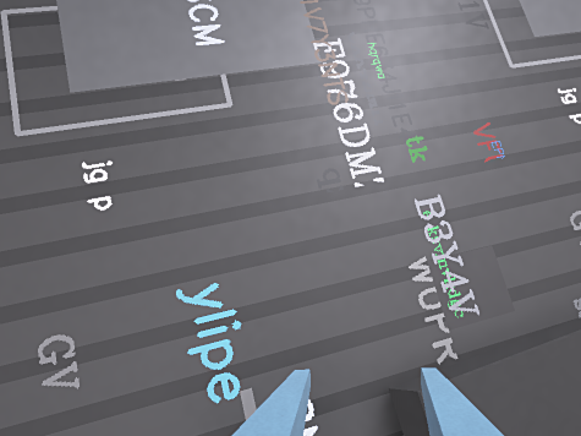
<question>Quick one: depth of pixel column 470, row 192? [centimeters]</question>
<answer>22.6</answer>
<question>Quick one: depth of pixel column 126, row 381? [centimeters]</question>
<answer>19.3</answer>
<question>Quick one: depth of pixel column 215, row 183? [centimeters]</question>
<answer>22.3</answer>
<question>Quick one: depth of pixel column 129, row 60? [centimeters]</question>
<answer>24.2</answer>
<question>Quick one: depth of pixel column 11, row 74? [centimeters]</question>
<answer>23.7</answer>
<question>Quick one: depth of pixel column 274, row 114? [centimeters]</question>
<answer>23.6</answer>
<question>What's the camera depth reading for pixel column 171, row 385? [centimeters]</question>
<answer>19.3</answer>
